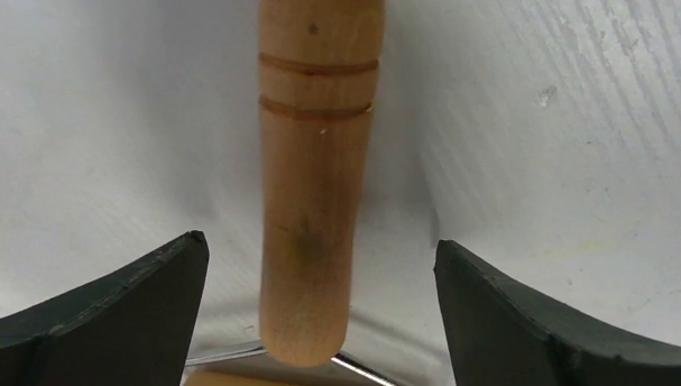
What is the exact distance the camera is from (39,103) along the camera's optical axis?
0.148 meters

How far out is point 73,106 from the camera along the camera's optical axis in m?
0.147

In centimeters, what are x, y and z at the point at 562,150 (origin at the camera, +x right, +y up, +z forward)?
(6.3, 1.2, 13.9)

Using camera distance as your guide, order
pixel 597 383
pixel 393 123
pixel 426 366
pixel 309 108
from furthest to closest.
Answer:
pixel 426 366 > pixel 393 123 > pixel 309 108 > pixel 597 383

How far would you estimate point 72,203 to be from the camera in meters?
0.166

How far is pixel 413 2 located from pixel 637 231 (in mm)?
98

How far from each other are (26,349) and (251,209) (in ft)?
0.314

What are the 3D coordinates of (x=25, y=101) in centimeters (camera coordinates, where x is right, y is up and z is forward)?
(-9.8, 2.8, 14.8)

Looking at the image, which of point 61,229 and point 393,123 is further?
point 61,229

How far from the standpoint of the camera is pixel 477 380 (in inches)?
4.20

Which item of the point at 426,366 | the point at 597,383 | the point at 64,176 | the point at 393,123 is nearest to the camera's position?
the point at 597,383

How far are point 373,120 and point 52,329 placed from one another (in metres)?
0.086

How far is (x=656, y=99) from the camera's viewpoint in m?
0.129

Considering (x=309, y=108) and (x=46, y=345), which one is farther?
(x=309, y=108)

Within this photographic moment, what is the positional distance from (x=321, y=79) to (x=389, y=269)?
7.9 centimetres

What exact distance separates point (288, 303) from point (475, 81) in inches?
3.22

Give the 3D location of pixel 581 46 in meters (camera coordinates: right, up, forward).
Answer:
(0.062, 0.037, 0.124)

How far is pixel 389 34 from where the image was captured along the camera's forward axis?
12.7 centimetres

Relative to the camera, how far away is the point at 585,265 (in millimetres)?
157

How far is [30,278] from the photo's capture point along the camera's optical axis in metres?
0.187

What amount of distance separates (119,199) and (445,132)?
109 millimetres

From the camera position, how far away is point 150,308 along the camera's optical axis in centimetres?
10.9

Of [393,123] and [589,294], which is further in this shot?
[589,294]
